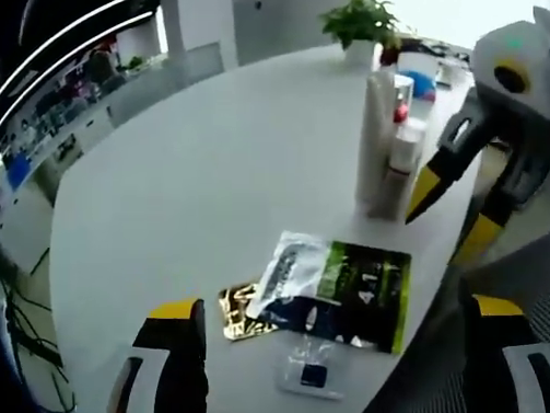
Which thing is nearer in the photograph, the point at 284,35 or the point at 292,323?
the point at 292,323

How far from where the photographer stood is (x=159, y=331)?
0.075 meters

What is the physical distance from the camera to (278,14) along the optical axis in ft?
6.860

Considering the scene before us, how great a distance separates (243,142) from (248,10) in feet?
9.717

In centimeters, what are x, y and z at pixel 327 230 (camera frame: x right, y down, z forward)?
(6.5, 3.0, 28.1)

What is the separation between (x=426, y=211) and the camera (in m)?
0.267

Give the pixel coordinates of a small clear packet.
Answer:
[309,374]

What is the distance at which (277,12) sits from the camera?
207.6cm

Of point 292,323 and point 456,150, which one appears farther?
point 292,323

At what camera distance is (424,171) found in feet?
0.502

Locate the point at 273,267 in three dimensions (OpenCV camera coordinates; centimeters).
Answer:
(-0.3, 7.0, 26.0)

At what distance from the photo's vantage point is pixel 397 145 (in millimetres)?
201

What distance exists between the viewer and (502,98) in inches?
3.37

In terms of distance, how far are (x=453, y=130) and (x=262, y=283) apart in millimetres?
240

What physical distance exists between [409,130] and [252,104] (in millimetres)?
513

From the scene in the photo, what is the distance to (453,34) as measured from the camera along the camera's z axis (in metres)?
1.161

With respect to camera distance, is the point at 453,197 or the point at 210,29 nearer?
the point at 453,197

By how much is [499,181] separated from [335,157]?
29.0 cm
